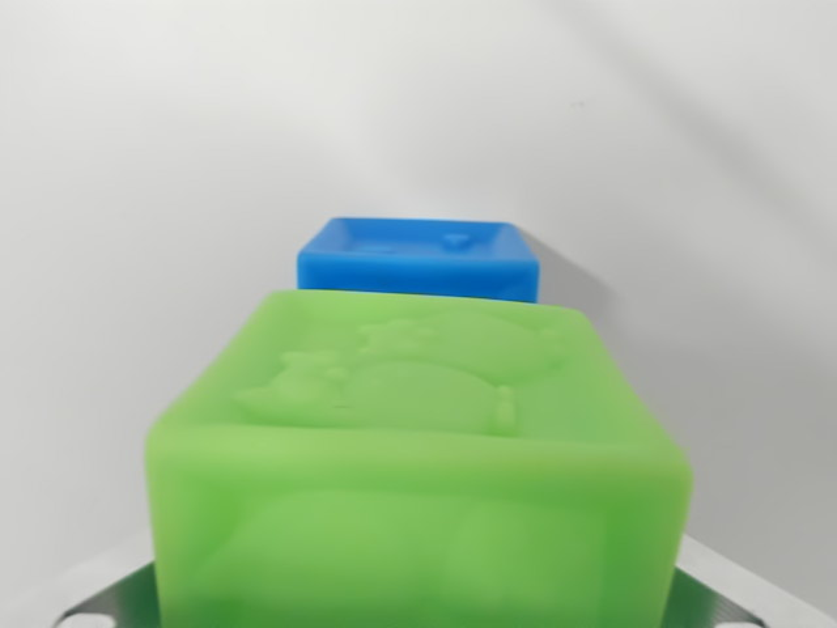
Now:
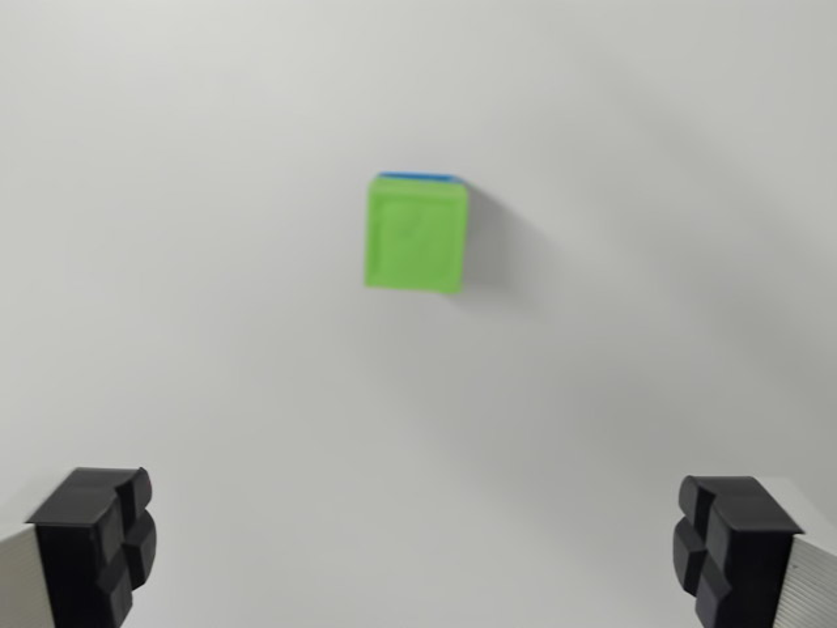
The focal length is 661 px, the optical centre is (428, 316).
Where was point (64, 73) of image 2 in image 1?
out of view
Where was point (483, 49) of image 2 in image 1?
out of view
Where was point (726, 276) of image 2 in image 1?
out of view
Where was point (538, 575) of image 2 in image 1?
out of view
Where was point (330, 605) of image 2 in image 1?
out of view
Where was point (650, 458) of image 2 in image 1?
out of view
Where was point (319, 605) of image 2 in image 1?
out of view
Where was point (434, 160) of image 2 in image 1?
[461, 185]
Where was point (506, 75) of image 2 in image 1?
out of view
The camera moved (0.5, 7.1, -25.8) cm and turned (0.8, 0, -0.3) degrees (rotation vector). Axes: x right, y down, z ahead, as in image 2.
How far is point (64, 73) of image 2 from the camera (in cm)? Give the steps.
Match in image 1: out of view, so can't triangulate
Depth ~ 43.6 cm
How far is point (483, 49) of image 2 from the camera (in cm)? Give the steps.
Match in image 1: out of view, so can't triangulate
Depth ~ 43.1 cm
